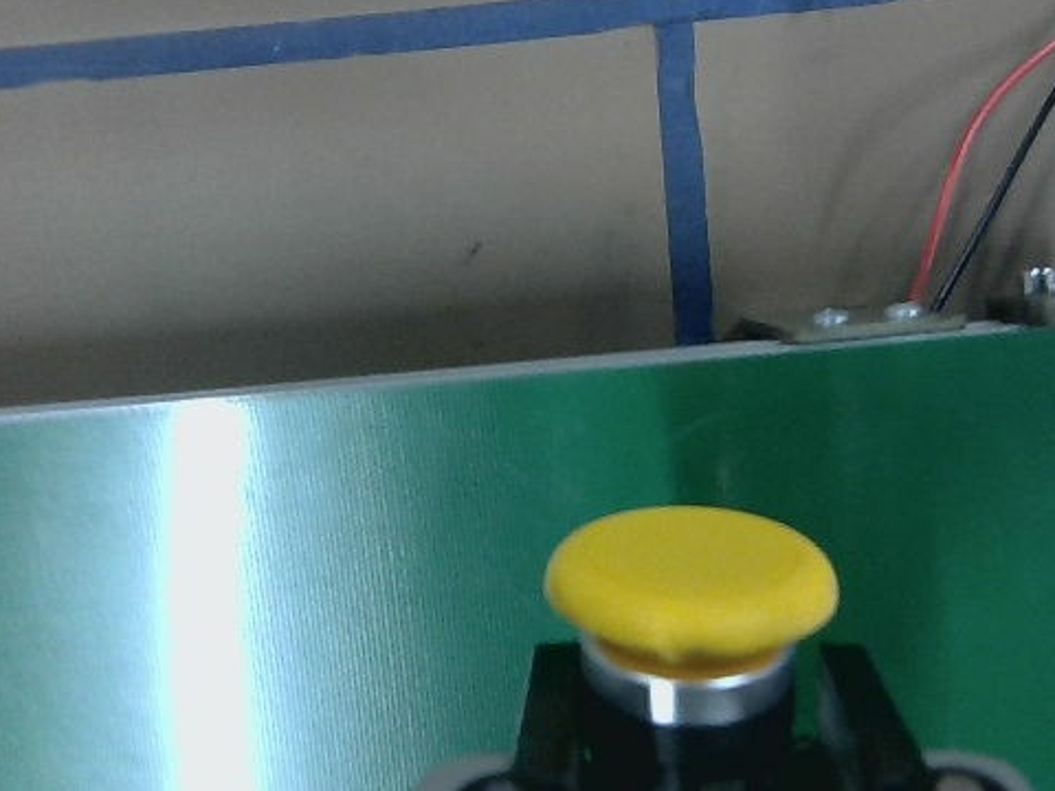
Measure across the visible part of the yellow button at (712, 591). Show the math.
Physical size ~ 4.3 cm
Edges: (546, 591), (836, 591)
Size in pixels = 836 - 546 = 290 px
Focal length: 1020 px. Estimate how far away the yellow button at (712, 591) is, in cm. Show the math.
Depth = focal length * physical size / size in pixels = 1020 * 4.3 / 290 = 15.1 cm
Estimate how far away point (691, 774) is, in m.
0.138
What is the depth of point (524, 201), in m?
0.265
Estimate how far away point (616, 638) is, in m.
0.142
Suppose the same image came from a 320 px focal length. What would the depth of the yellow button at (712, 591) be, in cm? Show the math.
Depth = focal length * physical size / size in pixels = 320 * 4.3 / 290 = 4.7 cm
